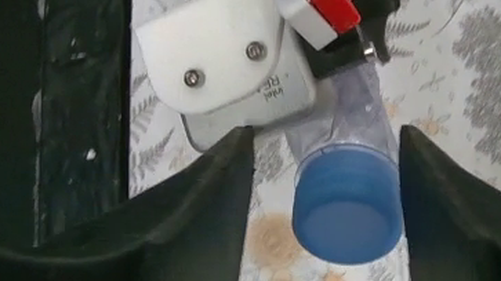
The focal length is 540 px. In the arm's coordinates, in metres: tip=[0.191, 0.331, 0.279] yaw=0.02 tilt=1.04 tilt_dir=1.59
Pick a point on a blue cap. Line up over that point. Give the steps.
Blue cap: at (347, 201)
Spot straight below the gripper: (326, 141)
Gap right in the picture ≈ 0.006 m
Gap up in the picture ≈ -0.017 m
Picture right, in the arm's axes = (cos(yaw), sin(yaw)) = (cos(0.02), sin(0.02)) = (1.000, 0.020)
Picture up, in the arm's axes = (-sin(yaw), cos(yaw)) = (-0.020, 1.000)
Move = gap right × picture right + gap up × picture up = 0.006 × (1.000, 0.020) + (-0.017) × (-0.020, 1.000) = (0.006, -0.017) m
Goal = tip + move = (0.191, 0.331) + (0.006, -0.017) = (0.197, 0.314) m
Distance to move = √(0.006² + (-0.017)²) = 0.018 m
Lined up before the move (within 0.02 m)? 0.018 < 0.02, so yes
